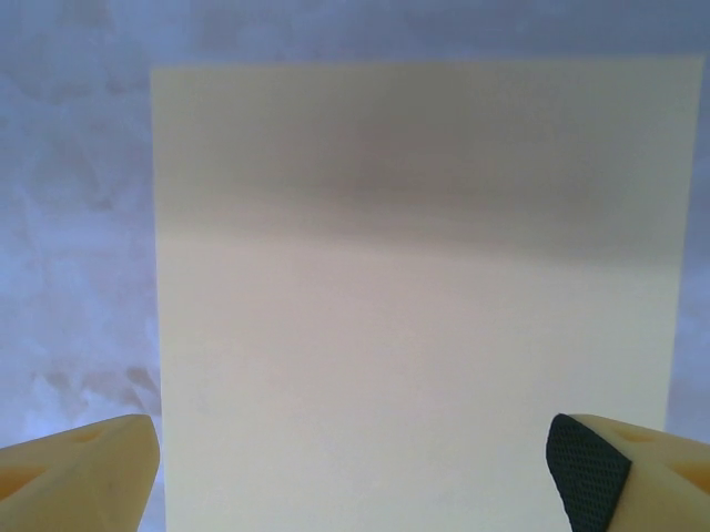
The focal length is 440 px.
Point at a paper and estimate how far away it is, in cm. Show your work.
Pixel: (419, 259)
Edge pixels: (160, 303), (677, 293)
Size in pixels = √((677 - 160)² + (303 - 293)²) = 517 px
Physical size ≈ 18.9 cm
Depth = focal length · physical size / size in pixels = 440 · 18.9 / 517 = 16.1 cm
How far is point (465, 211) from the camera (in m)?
0.154
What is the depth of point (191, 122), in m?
0.161
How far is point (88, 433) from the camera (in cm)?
8.0
